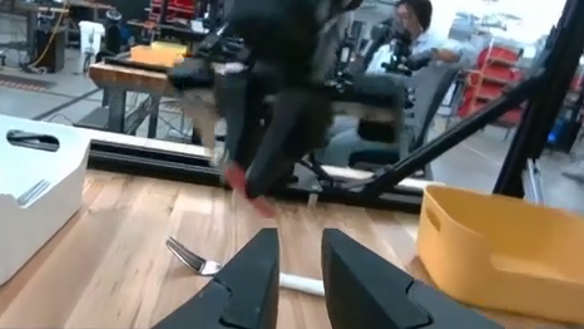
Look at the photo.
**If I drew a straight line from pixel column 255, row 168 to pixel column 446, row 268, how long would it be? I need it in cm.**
around 24.5 centimetres

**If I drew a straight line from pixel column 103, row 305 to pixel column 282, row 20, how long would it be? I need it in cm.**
around 24.4 centimetres

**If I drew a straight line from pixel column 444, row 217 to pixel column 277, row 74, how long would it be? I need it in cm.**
around 23.1 centimetres

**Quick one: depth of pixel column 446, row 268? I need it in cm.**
around 40.8 centimetres

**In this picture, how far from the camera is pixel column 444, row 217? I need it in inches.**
around 16.1 inches

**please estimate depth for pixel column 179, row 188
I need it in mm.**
around 536 millimetres

